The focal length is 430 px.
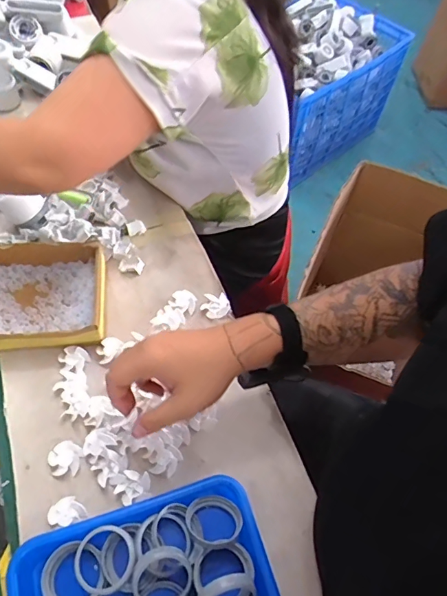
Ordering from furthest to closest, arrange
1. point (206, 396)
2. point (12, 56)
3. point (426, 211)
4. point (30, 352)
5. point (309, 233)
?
point (309, 233)
point (426, 211)
point (12, 56)
point (30, 352)
point (206, 396)

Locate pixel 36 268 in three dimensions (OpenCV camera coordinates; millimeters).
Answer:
(-275, -43, 634)

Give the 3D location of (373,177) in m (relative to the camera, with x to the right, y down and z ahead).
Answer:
(0.418, -0.335, 1.223)

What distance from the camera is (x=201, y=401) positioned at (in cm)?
42.3

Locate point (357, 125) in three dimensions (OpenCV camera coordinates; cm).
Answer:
(69.3, -89.5, 228.0)

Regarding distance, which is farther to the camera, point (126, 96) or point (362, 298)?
point (126, 96)

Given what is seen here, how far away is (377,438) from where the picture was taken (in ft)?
2.00

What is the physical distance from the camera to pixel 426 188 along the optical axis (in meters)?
1.23

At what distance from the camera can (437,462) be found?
0.59 m

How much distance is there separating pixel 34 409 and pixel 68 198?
35.3 cm

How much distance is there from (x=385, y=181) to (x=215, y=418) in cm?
95.4

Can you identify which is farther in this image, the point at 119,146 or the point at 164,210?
the point at 164,210

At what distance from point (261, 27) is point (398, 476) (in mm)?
660

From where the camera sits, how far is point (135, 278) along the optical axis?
0.65 m

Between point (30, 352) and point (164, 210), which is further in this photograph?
point (164, 210)

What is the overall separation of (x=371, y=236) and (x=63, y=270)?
1.09m

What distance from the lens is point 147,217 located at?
0.77 m

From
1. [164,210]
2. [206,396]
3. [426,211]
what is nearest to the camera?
[206,396]

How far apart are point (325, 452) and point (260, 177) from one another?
17.73 inches

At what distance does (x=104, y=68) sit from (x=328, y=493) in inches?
24.08

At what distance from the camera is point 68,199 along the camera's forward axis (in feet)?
2.34

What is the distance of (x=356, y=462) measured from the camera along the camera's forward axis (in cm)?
61.0

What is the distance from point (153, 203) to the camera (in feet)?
2.48
